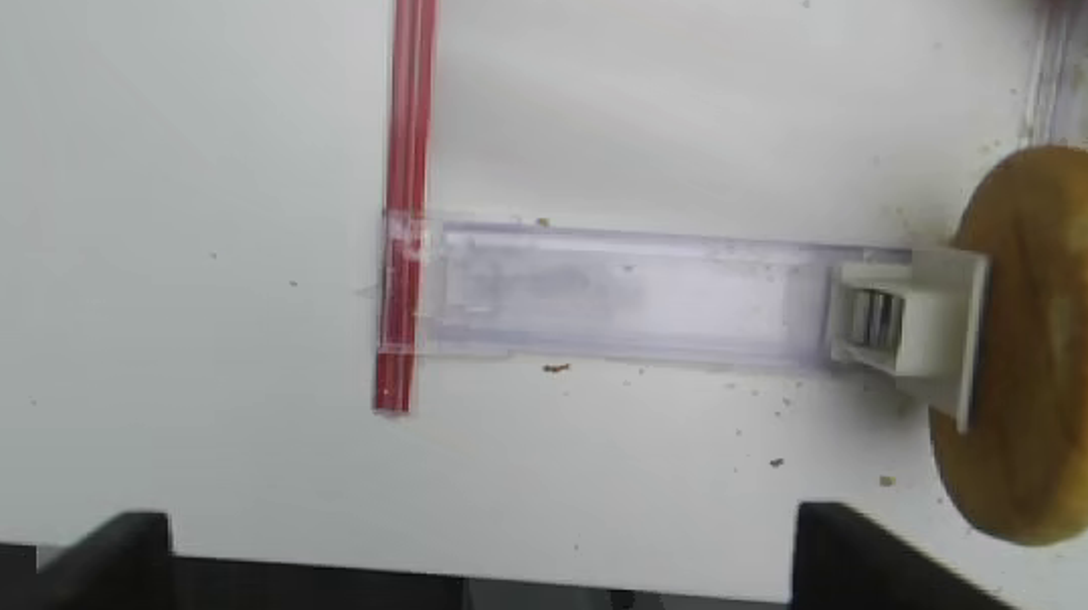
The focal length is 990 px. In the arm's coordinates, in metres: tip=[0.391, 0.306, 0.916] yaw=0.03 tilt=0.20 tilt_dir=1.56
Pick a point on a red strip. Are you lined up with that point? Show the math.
Red strip: pixel (409, 132)
Going straight down, the gripper lands at: (471, 352)
Gap right in the picture ≈ -0.016 m
Gap up in the picture ≈ 0.060 m
Picture right, in the arm's axes = (cos(yaw), sin(yaw)) = (cos(0.03), sin(0.03)) = (1.000, 0.030)
Picture up, in the arm's axes = (-sin(yaw), cos(yaw)) = (-0.030, 1.000)
Move = gap right × picture right + gap up × picture up = -0.016 × (1.000, 0.030) + 0.060 × (-0.030, 1.000) = (-0.018, 0.060) m
Goal = tip + move = (0.391, 0.306) + (-0.018, 0.060) = (0.373, 0.366) m
Distance to move = √((-0.018)² + 0.060²) = 0.063 m
Lined up (within 0.02 m)? 0.063 ≥ 0.02, so no
